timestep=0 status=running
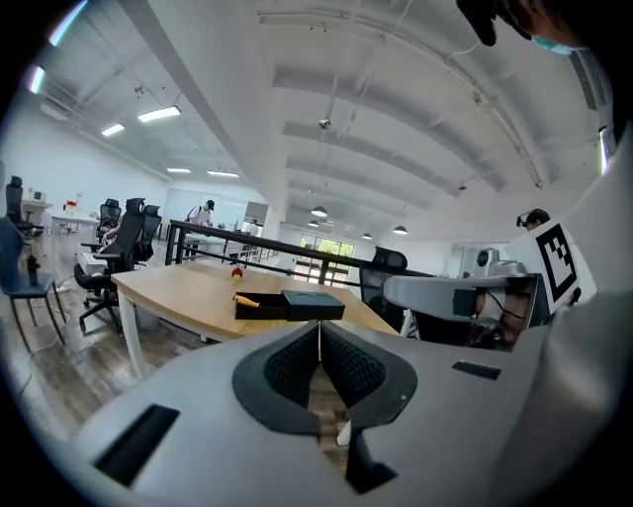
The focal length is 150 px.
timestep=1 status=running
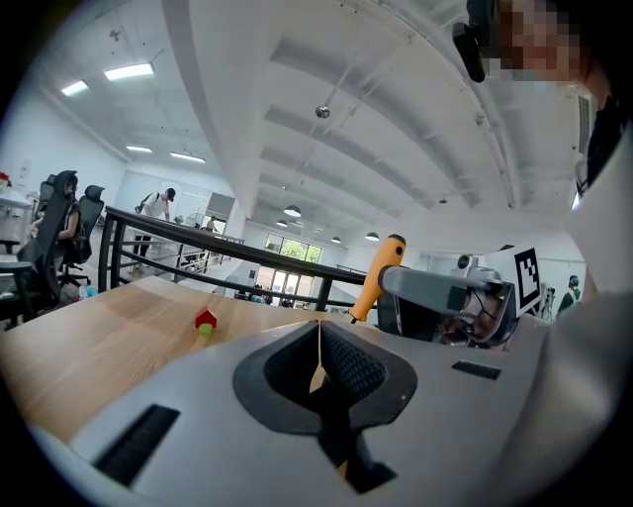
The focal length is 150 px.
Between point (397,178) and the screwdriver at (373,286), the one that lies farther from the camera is point (397,178).
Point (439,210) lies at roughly 4.3m from the camera.
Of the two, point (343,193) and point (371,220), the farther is point (371,220).
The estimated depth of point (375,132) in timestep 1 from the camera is 2.5m.
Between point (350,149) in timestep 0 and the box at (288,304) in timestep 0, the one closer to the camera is the box at (288,304) in timestep 0.
